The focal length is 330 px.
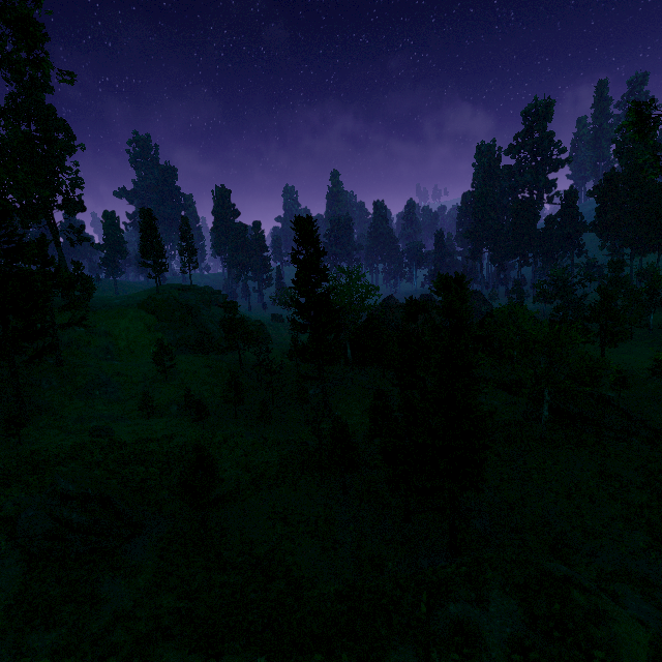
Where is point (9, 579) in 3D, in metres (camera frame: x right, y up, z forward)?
(-15.17, -11.75, 15.63)

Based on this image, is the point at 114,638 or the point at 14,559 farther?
the point at 14,559

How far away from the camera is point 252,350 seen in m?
66.4

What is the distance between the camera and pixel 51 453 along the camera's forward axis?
28.5m

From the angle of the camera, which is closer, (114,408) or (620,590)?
(620,590)

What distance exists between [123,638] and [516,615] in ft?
51.0

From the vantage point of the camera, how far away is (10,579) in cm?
1565

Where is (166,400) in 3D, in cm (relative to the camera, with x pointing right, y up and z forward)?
(-2168, -918, 4350)

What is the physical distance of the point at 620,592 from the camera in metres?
13.2

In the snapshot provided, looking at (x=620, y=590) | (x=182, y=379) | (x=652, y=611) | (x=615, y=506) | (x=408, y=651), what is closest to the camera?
(x=408, y=651)

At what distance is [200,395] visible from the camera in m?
45.9

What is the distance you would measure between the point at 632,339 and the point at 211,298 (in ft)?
278

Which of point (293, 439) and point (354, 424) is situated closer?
point (293, 439)

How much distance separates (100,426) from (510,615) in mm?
36697

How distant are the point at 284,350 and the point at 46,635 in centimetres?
5494

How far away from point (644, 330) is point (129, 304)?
98027mm

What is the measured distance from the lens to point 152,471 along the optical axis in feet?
91.7

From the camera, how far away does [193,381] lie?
48594 millimetres

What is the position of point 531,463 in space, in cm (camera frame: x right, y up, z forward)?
(1533, -1018, 2534)

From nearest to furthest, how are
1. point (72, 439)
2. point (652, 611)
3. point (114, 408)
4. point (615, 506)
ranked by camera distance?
point (652, 611) < point (615, 506) < point (72, 439) < point (114, 408)

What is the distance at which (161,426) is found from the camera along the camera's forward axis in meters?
37.0

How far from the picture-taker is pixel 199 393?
46344mm

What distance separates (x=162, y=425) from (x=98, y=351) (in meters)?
23.6
